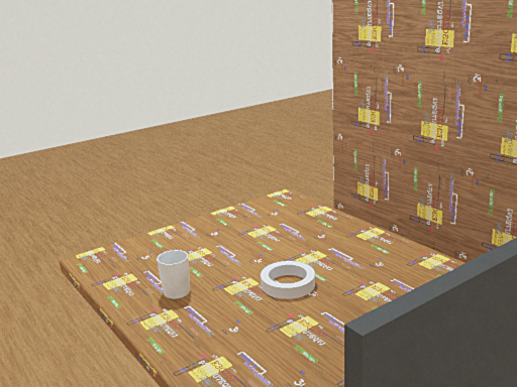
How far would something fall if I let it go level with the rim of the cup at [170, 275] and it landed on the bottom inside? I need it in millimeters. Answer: Approx. 68mm
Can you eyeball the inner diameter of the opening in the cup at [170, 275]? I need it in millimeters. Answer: Approx. 56mm
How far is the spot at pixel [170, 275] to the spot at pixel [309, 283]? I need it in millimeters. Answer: Approx. 263mm
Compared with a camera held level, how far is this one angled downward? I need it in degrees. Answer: Approx. 21°
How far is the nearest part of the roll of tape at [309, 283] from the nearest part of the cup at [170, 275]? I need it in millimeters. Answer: Approx. 138mm
